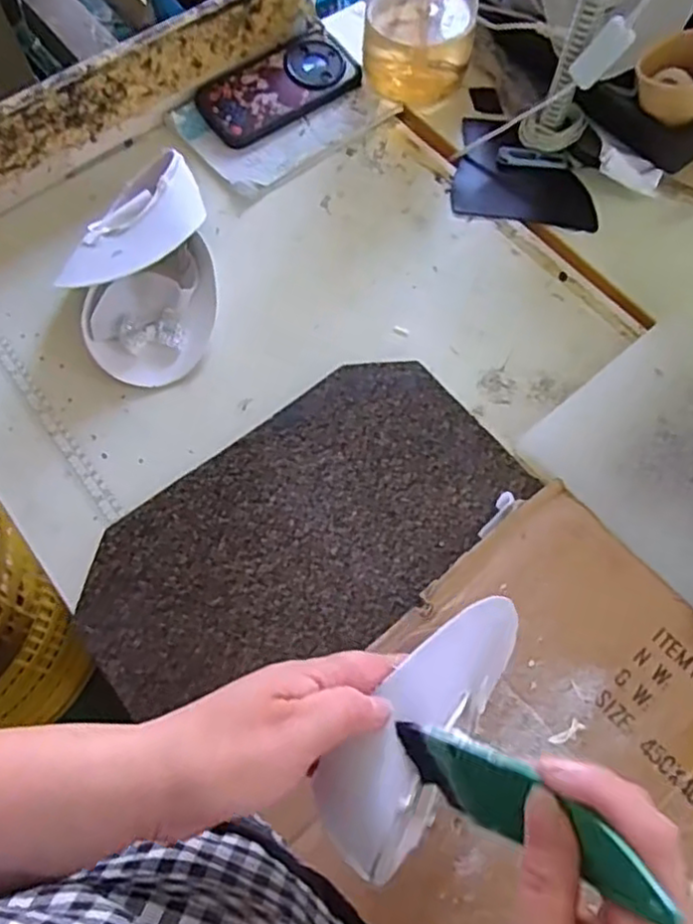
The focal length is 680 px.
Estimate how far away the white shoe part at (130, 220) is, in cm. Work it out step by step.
Opposite edges: (55, 287), (187, 165)
Real span across the line of sight: about 16.1 cm
Span in pixels = sqrt((187 - 55)^2 + (287 - 165)^2) = 180 px
Depth = focal length * real span / span in pixels = 680 * 16.1 / 180 = 60.8 cm
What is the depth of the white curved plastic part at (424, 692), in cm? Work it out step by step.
Opposite edges: (515, 608), (332, 844)
Real span across the line of sight: about 15.5 cm
Span in pixels = sqrt((515 - 332)^2 + (844 - 608)^2) = 299 px
Depth = focal length * real span / span in pixels = 680 * 15.5 / 299 = 35.3 cm
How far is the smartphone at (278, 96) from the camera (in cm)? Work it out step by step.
Opposite edges: (208, 125), (345, 51)
Real span across the line of sight: about 16.5 cm
Span in pixels = sqrt((345 - 208)^2 + (125 - 51)^2) = 156 px
Depth = focal length * real span / span in pixels = 680 * 16.5 / 156 = 71.9 cm
